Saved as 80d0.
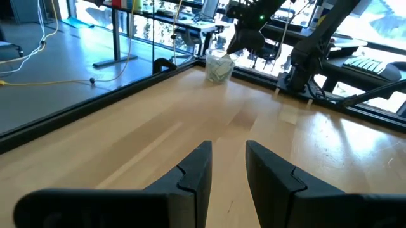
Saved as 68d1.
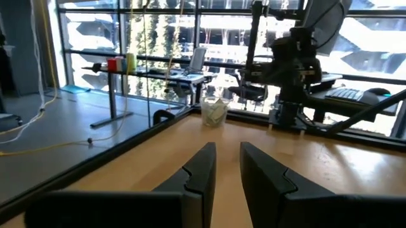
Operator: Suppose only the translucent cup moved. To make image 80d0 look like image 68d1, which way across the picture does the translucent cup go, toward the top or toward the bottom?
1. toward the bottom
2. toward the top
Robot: 1
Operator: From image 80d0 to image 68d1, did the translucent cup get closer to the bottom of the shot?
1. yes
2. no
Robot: 1
